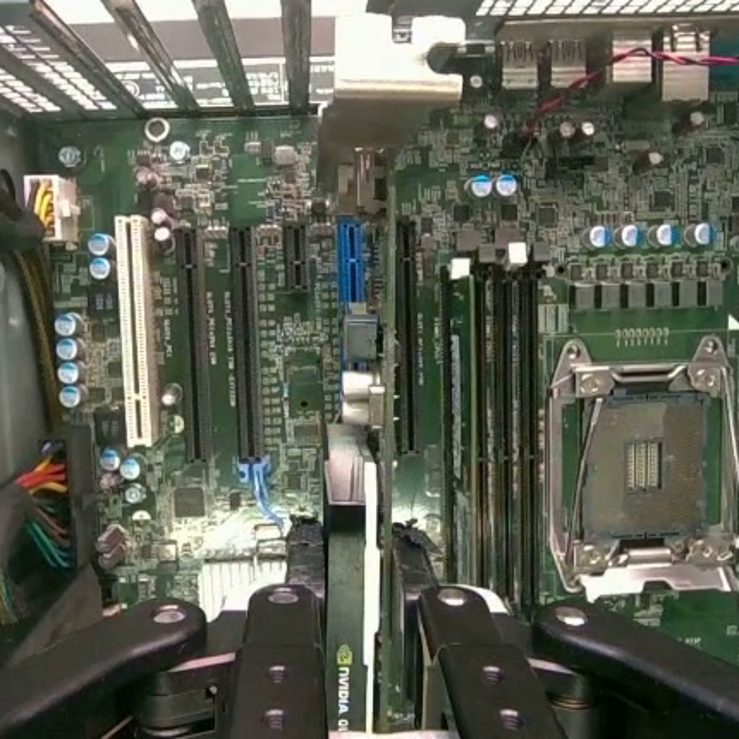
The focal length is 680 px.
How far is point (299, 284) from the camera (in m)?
0.257
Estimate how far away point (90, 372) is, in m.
0.262
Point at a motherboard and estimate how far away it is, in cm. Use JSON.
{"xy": [602, 291], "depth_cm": 26.0}
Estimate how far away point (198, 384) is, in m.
0.260
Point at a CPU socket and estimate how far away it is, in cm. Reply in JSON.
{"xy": [647, 497], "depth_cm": 27.1}
